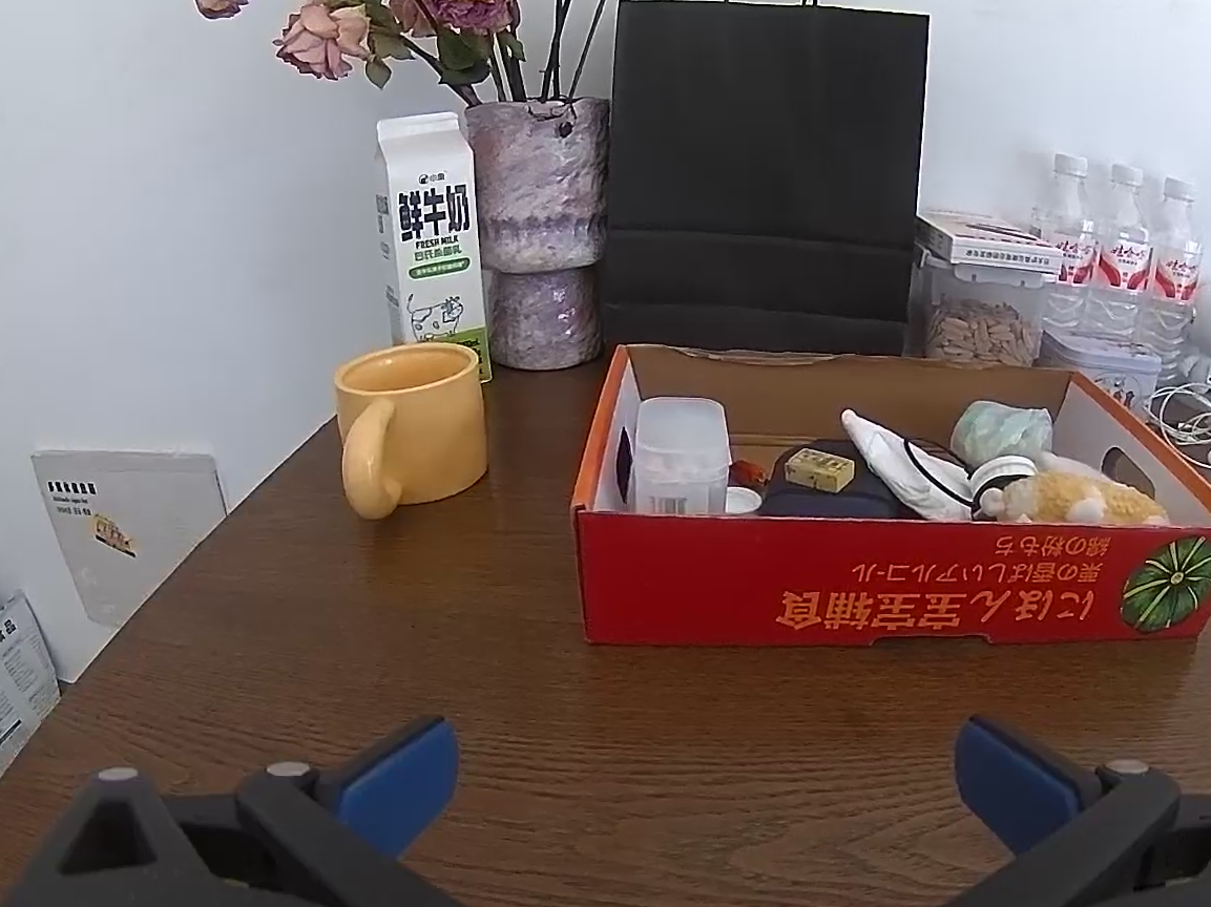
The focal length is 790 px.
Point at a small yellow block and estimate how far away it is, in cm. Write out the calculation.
Position in the image: (817, 464)
Edge pixels: (786, 462), (853, 478)
Size in the image = sqrt((853 - 786)^2 + (478 - 462)^2) = 69 px
Real size ≈ 3.7 cm
Distance from the camera = focal length * real size / size in the image = 790 * 3.7 / 69 = 42.4 cm
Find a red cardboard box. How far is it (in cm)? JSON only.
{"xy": [878, 579], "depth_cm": 33.3}
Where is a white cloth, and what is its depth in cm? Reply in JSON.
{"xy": [897, 461], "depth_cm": 41.5}
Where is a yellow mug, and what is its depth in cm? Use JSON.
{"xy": [412, 425], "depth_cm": 43.7}
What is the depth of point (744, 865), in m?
0.253
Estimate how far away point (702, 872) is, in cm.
25.0
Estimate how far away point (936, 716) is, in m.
0.317
